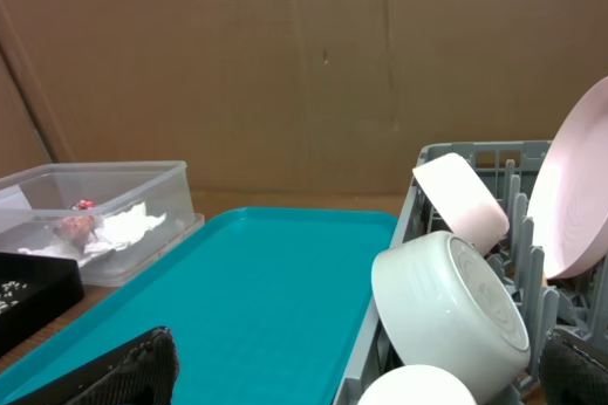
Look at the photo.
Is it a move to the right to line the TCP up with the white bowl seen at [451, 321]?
Yes
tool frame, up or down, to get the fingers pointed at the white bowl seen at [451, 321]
down
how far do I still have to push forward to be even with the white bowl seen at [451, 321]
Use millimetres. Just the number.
87
